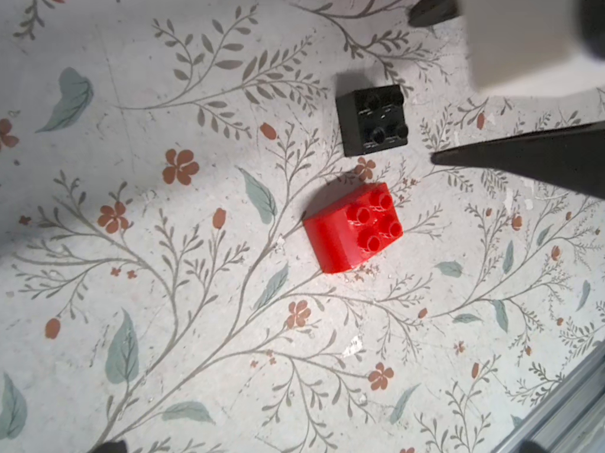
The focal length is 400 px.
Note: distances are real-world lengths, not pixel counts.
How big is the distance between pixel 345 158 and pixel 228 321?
0.107 meters

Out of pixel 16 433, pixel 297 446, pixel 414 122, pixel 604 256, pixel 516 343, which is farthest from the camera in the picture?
pixel 604 256

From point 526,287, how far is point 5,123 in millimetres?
340

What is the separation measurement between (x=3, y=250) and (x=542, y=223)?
34.5 cm

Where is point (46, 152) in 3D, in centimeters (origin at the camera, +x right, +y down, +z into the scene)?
(-10.4, -2.8, 16.7)

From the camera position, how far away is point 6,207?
0.162 m

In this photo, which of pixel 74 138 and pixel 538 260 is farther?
pixel 538 260

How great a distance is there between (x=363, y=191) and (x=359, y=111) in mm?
40

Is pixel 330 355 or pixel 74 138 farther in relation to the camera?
pixel 330 355

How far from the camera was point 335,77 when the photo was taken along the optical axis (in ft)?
0.733

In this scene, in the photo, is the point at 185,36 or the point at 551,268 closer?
the point at 185,36

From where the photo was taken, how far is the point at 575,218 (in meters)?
0.332

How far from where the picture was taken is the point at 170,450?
0.641ft

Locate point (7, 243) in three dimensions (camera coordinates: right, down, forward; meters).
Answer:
(-0.118, 0.007, 0.163)

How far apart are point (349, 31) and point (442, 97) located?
0.076 meters

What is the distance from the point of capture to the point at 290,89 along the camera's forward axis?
0.695 feet

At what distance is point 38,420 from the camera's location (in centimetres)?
17.1

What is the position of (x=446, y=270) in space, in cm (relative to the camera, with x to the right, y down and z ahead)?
(9.9, 2.8, 27.0)

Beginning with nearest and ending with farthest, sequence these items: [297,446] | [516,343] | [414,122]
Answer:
[297,446] < [414,122] < [516,343]

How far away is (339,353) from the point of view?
0.773ft

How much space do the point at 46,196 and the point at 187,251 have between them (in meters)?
0.061

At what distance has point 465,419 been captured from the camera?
288 mm

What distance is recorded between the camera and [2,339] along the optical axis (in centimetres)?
16.4
